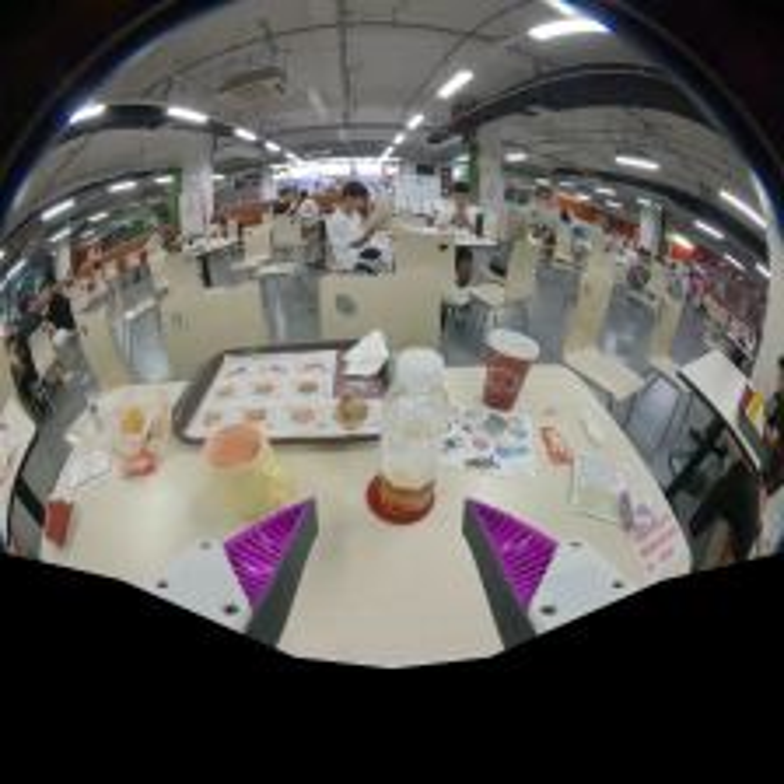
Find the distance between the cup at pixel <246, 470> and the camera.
304 mm
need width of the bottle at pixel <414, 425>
59 mm
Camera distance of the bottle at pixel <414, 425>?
265 mm
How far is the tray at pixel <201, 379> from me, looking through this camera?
543 mm
